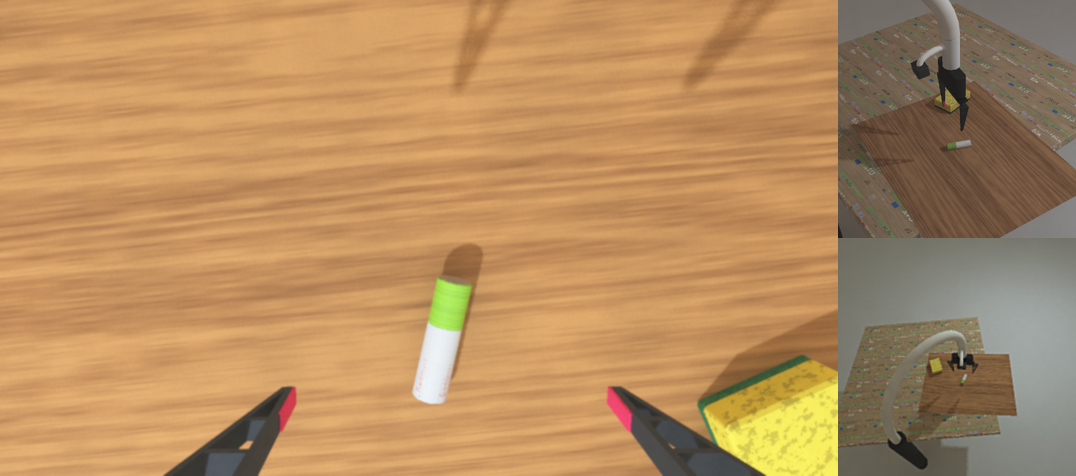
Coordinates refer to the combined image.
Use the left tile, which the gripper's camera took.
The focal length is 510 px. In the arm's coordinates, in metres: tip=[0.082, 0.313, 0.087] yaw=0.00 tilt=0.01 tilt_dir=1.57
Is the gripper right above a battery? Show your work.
Battery: at (442, 338)
Where the gripper would land: (441, 313)
Gap right in the picture: about 0.000 m
Gap up in the picture: about -0.012 m
Picture right, in the arm's axes = (cos(yaw), sin(yaw)) = (cos(0.00), sin(0.00)) = (1.000, 0.000)
Picture up, in the arm's axes = (-sin(yaw), cos(yaw)) = (0.000, 1.000)
Move = gap right * picture right + gap up * picture up = 0.000 * (1.000, 0.000) + (-0.012) * (0.000, 1.000) = (0.000, -0.012) m
New position = tip + move = (0.082, 0.313) + (0.000, -0.012) = (0.082, 0.301) m
Distance to move = sqrt(0.000^2 + (-0.012)^2) = 0.012 m
Lined up (within 0.02 m)? 0.012 < 0.02, so yes
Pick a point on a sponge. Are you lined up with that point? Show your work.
Sponge: at (780, 419)
Where the gripper would land: (441, 313)
Gap right in the picture: about 0.168 m
Gap up in the picture: about -0.050 m
Picture right, in the arm's axes = (cos(yaw), sin(yaw)) = (cos(0.00), sin(0.00)) = (1.000, 0.000)
Picture up, in the arm's axes = (-sin(yaw), cos(yaw)) = (0.000, 1.000)
Move = gap right * picture right + gap up * picture up = 0.168 * (1.000, 0.000) + (-0.050) * (0.000, 1.000) = (0.168, -0.050) m
New position = tip + move = (0.082, 0.313) + (0.168, -0.050) = (0.250, 0.263) m
Distance to move = sqrt(0.168^2 + (-0.050)^2) = 0.175 m
Lined up (within 0.02 m)? 0.175 >= 0.02, so no
